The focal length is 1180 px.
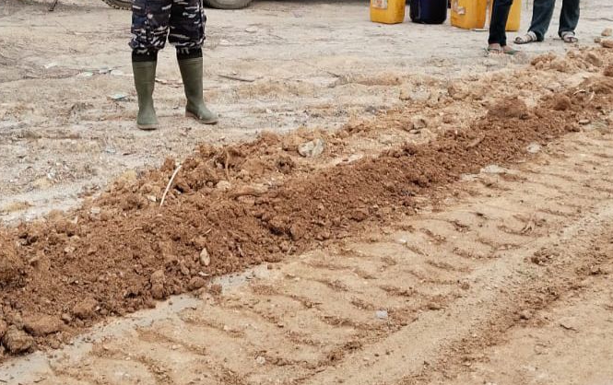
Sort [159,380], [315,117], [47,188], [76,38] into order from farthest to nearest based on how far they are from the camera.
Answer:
[76,38] > [315,117] > [47,188] > [159,380]

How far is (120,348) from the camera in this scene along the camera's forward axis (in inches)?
165

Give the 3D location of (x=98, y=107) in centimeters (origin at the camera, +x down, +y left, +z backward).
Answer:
(-54, 132, -745)

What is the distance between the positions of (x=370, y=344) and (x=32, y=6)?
27.6 ft

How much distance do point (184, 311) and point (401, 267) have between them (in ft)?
3.25

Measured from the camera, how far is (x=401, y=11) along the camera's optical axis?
11.5 meters

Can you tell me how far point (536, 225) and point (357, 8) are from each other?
7.67 metres

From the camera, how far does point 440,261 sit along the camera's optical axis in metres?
5.05

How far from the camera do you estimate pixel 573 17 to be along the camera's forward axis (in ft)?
33.8

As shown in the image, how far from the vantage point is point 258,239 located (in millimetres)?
5159

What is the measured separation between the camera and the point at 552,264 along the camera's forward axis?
501 centimetres

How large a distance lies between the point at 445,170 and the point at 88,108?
245 cm

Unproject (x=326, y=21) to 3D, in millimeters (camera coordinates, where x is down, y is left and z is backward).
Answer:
(-1698, -201, -11636)

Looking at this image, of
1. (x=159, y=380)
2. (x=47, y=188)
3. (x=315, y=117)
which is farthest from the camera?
(x=315, y=117)

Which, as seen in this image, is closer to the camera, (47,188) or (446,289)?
(446,289)

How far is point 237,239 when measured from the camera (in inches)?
202

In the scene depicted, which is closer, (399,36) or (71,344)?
(71,344)

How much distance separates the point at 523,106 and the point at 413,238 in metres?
2.43

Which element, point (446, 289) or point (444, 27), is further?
point (444, 27)

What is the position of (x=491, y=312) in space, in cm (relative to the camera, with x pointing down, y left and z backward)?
(45, -70, -452)

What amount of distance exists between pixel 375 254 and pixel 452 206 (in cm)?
79

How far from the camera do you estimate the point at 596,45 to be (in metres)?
10.3

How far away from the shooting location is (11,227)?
5.15 metres
